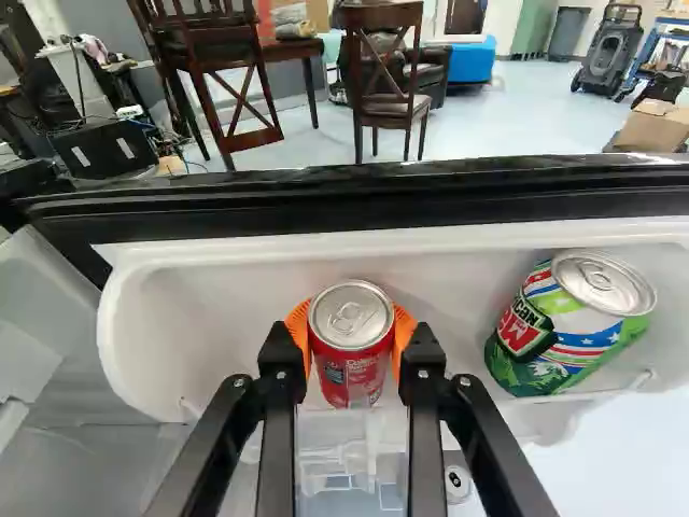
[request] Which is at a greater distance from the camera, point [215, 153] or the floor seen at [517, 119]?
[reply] The floor seen at [517, 119]
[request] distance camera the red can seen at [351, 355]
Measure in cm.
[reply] ~15.0 centimetres
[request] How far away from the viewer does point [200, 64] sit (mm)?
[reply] ~1355 millimetres
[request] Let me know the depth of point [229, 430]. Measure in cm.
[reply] ~10.3 centimetres
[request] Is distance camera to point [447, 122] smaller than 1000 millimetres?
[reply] No
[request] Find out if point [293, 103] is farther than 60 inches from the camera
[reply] Yes
